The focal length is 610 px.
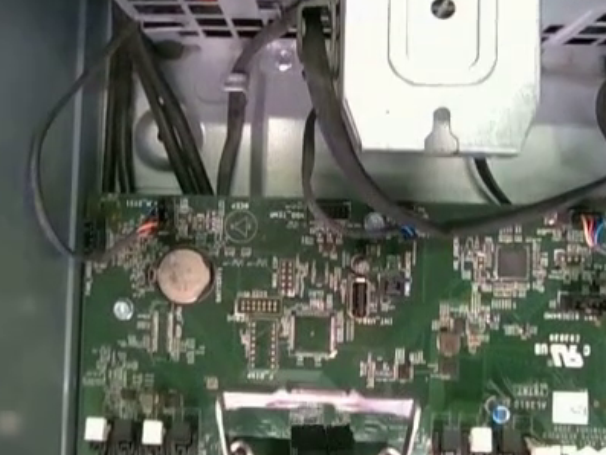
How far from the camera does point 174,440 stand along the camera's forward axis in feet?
0.70

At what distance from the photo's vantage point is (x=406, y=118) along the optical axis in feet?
0.48

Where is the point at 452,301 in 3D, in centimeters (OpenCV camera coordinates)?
(5.6, 2.7, 22.9)

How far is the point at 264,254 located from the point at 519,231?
96 millimetres

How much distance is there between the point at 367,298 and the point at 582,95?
12.1cm

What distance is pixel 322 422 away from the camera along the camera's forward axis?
230 mm

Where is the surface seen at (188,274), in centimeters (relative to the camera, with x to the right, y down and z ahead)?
(-4.2, 1.7, 22.4)

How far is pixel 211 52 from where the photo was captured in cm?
24.6

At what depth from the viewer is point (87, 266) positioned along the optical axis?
0.760 ft

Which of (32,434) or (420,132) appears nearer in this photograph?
(420,132)

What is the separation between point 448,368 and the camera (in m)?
0.23

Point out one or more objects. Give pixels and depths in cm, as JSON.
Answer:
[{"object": "metal cage", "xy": [444, 54], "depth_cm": 14.7}]

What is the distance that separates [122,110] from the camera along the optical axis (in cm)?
24.5

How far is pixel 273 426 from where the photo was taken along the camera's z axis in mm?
229

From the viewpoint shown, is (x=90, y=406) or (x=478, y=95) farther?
(x=90, y=406)

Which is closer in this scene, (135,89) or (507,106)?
(507,106)

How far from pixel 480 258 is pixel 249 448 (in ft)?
0.36
